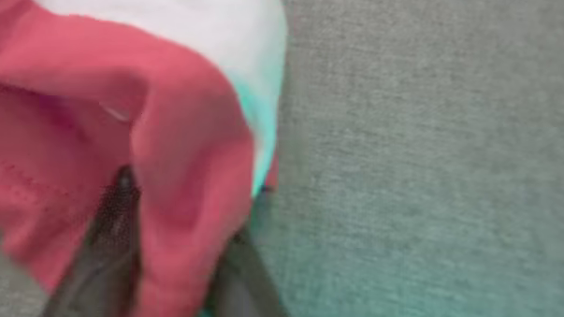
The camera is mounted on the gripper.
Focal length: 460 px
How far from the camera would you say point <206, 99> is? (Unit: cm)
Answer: approximately 7.0 cm
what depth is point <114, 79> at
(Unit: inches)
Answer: approximately 2.7 in
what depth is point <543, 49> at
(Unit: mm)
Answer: approximately 136 mm
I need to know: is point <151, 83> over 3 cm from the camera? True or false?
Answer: true
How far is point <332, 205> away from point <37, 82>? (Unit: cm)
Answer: approximately 6.4 cm
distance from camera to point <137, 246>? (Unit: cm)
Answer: approximately 7.6 cm
